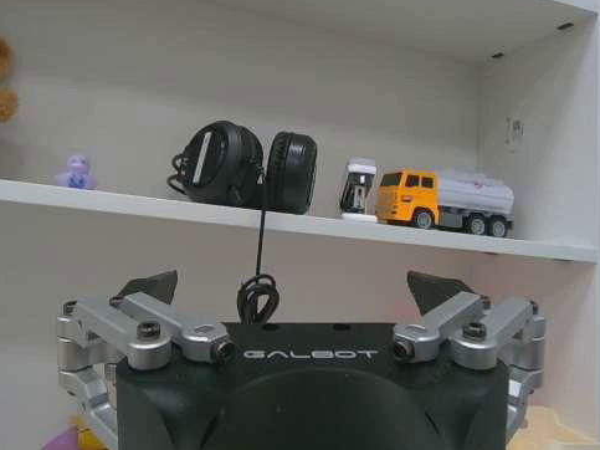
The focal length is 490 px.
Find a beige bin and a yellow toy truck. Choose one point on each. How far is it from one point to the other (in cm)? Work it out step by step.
Beige bin: at (547, 441), depth ~ 55.2 cm
Yellow toy truck: at (472, 203), depth ~ 69.9 cm
Gap across the image ~ 26.5 cm
Depth gap = 69.9 - 55.2 = 14.7 cm
Distance = sqrt(gap across the image**2 + depth gap**2) = sqrt(26.5**2 + 14.7**2) = 30.3 cm
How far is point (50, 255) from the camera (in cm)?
66.1
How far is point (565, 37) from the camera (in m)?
0.719
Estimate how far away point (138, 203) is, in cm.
46.5
